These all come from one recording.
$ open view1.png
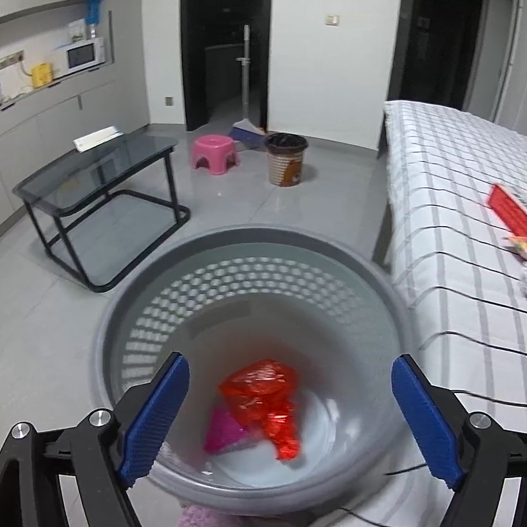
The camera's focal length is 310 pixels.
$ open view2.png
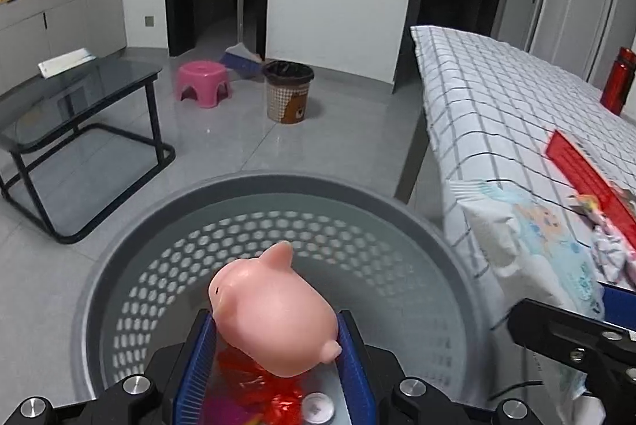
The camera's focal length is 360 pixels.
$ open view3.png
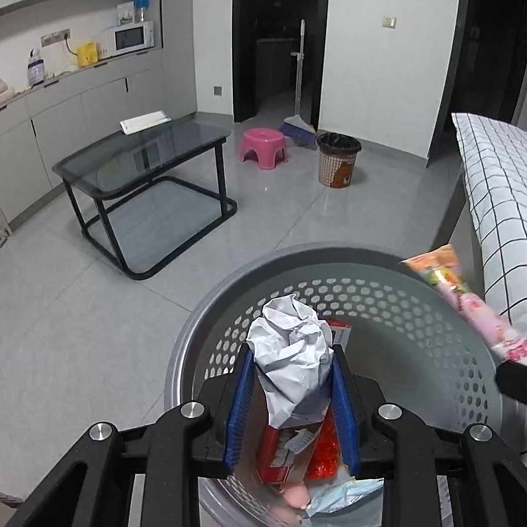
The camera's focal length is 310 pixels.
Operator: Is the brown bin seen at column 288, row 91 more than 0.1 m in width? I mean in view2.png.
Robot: Yes
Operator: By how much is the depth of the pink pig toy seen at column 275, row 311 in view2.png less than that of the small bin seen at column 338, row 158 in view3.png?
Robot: 1.51 m
